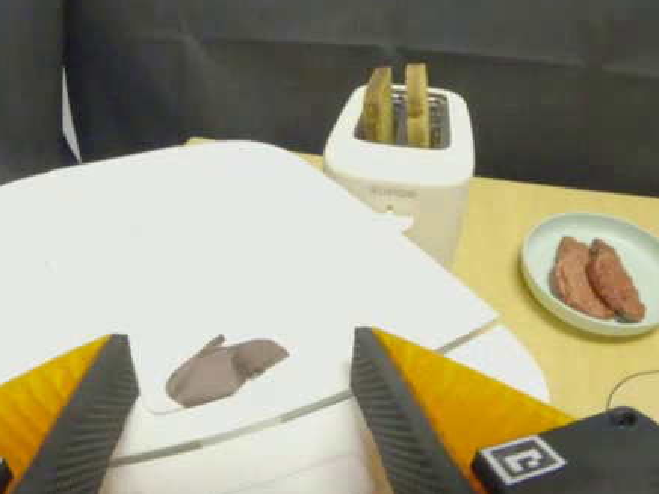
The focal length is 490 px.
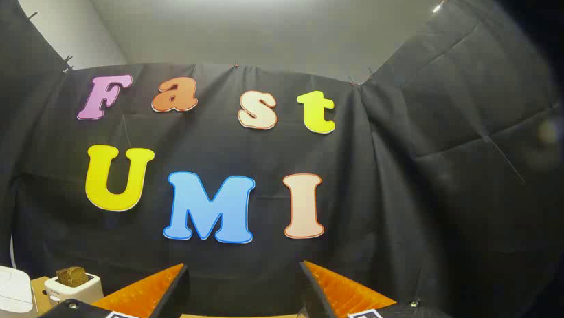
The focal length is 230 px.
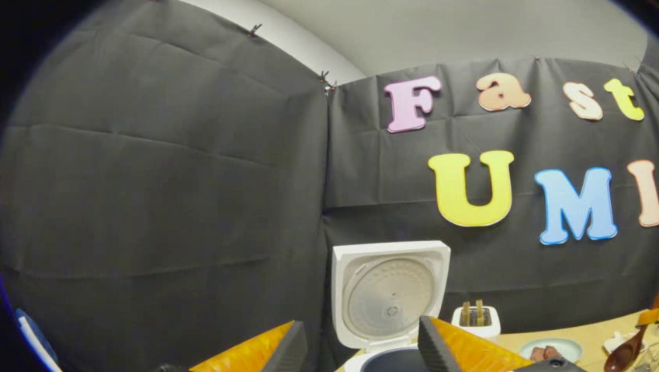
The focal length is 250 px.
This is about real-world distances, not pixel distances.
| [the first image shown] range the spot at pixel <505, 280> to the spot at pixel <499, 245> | 7.2 cm. |
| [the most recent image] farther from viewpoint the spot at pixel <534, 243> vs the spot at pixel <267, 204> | The spot at pixel <267, 204>. |
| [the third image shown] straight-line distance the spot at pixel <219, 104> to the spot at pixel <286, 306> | 96.9 cm. |
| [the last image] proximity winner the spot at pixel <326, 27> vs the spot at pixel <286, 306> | The spot at pixel <286, 306>. |
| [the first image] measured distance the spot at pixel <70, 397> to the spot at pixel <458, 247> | 53.1 cm. |
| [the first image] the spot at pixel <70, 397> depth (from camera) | 11.1 cm. |
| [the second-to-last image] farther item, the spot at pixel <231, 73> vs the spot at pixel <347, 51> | The spot at pixel <347, 51>. |
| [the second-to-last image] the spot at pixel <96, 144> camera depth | 71.6 cm. |
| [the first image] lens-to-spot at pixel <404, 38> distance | 66.5 cm. |
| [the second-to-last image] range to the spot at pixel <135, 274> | 60.0 cm. |
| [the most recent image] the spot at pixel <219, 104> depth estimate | 85.2 cm. |
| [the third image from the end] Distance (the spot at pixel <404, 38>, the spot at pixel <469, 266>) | 39.7 cm. |
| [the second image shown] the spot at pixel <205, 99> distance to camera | 100.0 cm. |
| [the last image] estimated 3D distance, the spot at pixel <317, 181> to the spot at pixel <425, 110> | 67.5 cm. |
